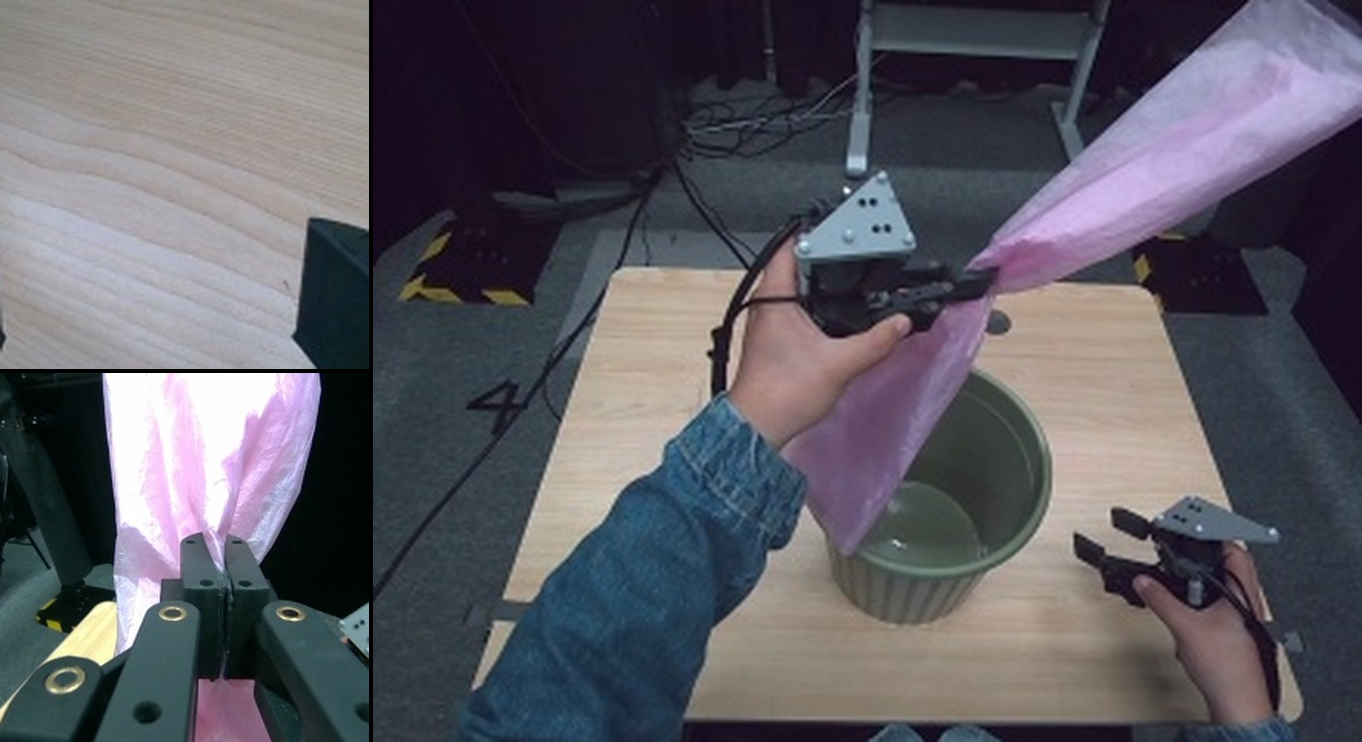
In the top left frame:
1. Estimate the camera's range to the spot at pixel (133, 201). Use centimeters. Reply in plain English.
The distance from the camera to the spot at pixel (133, 201) is 19.4 centimeters.
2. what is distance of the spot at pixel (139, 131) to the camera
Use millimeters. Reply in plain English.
The spot at pixel (139, 131) lies at roughly 217 millimeters from the camera.
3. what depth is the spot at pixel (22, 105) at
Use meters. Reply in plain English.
From where the picture was taken, the spot at pixel (22, 105) is about 0.226 meters away.
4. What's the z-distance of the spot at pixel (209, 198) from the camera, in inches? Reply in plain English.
The range from the camera to the spot at pixel (209, 198) is 7.7 inches.
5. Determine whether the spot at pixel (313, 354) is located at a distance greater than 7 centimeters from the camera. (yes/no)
Yes.
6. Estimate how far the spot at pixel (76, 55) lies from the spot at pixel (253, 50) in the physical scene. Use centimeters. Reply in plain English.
From the spot at pixel (253, 50) to the spot at pixel (76, 55) it is 7.6 centimeters.
